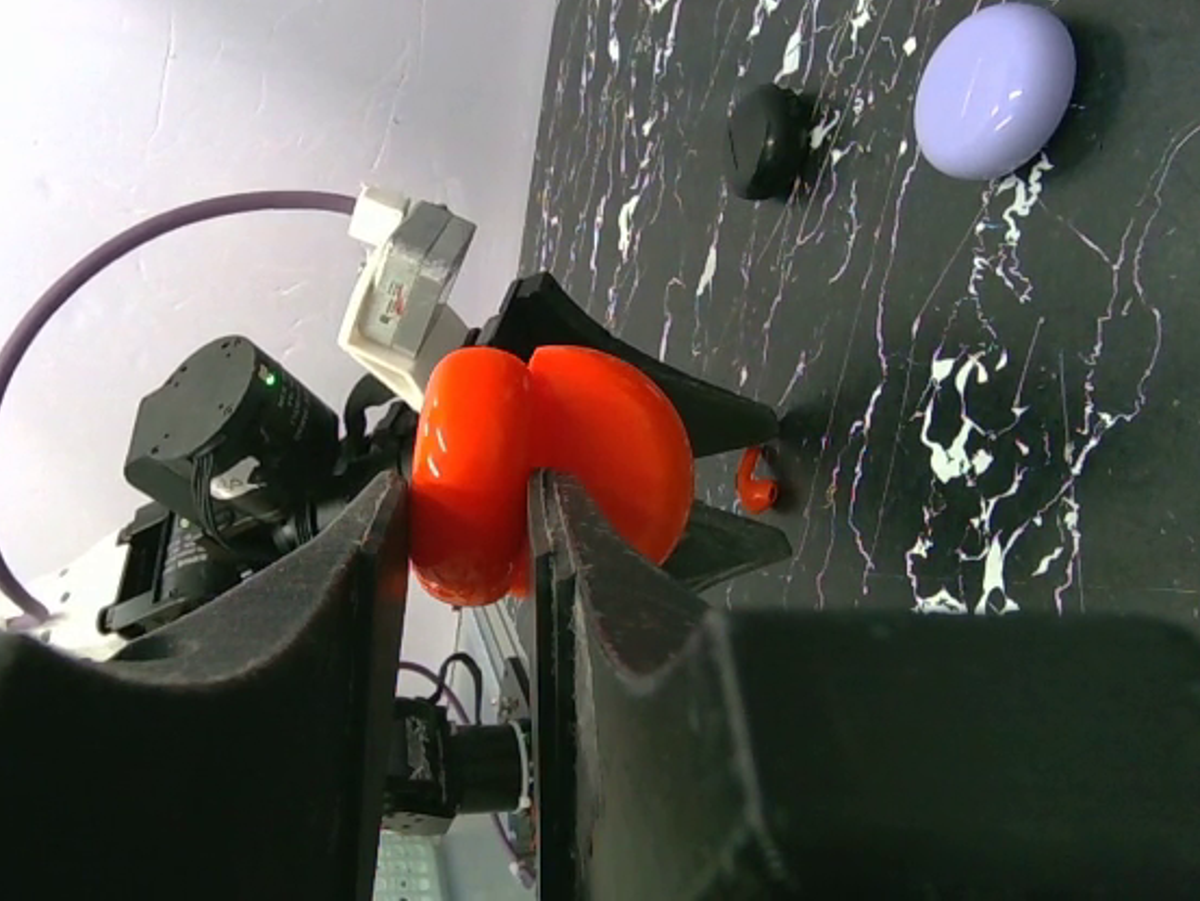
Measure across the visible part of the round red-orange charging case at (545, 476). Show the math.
Actual size ≈ 5.0 cm
Opposite edges: (413, 476), (693, 476)
Apparent size = 693 - 413 = 280 px
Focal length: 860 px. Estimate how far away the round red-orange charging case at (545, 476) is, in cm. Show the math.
Distance = focal length · actual size / apparent size = 860 · 5.0 / 280 = 15.4 cm
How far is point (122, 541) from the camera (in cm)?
40.2
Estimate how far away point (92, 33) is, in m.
0.694
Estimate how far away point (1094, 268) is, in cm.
22.4
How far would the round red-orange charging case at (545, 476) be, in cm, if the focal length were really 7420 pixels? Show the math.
Distance = focal length · actual size / apparent size = 7420 · 5.0 / 280 = 132.5 cm
